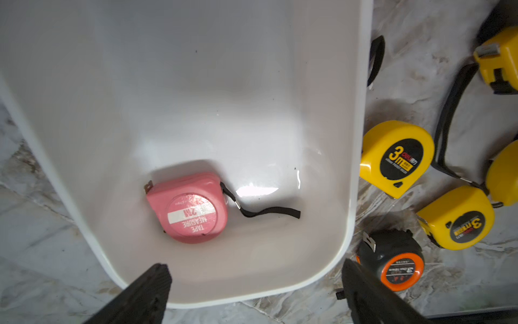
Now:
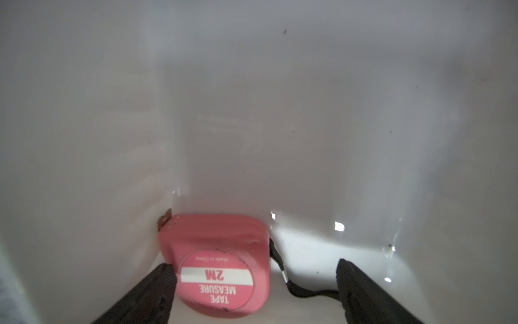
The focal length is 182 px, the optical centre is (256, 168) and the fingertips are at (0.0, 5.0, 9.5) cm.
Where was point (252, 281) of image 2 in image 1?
[214, 209]
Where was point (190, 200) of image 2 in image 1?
[162, 170]
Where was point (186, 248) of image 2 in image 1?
[167, 199]
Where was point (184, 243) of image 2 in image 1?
[165, 196]
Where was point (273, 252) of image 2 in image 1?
[226, 191]
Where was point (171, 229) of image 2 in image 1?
[154, 191]
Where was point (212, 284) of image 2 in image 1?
[190, 219]
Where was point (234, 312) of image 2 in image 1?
[209, 234]
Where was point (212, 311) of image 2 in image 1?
[195, 238]
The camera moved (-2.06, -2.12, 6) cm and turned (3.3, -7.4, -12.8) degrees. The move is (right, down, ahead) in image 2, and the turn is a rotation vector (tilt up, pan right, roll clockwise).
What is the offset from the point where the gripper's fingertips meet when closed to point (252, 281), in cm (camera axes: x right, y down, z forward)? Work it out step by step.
Same point in image 1: (214, 209)
Lens distortion: small
Without the rotation = (214, 209) rotated by (-3.3, 7.4, 12.8) degrees = (229, 211)
Parallax in y = 211 − 281 = -70 px
Pixels from centre = 211 − 168 = 43 px
Depth = (focal length × move down − pixels from centre × move ahead) ÷ parallax = (182 × (-2.12) − 43 × 6) ÷ (-70) = (-385.84 − 258) ÷ (-70) = -643.84 ÷ (-70) = 9.2 cm
Right of the camera ≈ -0.2 cm
Down from the camera ≈ 5.3 cm
From the fingertips = (right, down, depth) − fingertips = (-0.2, 5.3, 9.2) − (0.0, 5.0, 9.5) = (-0.2, 0.3, -0.3) cm
Is that point where the fingertips would close? yes
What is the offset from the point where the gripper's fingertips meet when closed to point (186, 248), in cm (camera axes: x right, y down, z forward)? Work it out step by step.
Same point in image 1: (167, 199)
Lens distortion: small
Without the rotation = (167, 199) rotated by (-3.3, 7.4, 12.8) degrees = (188, 191)
Parallax in y = 191 − 248 = -57 px
Pixels from centre = 191 − 168 = 23 px
Depth = (focal length × move down − pixels from centre × move ahead) ÷ parallax = (182 × (-2.12) − 23 × 6) ÷ (-57) = (-385.84 − 138) ÷ (-57) = -523.84 ÷ (-57) = 9.2 cm
Right of the camera ≈ -3.5 cm
Down from the camera ≈ 3.8 cm
From the fingertips = (right, down, depth) − fingertips = (-3.5, 3.8, 9.2) − (0.0, 5.0, 9.5) = (-3.5, -1.2, -0.3) cm
Is that point where the fingertips would close? maybe
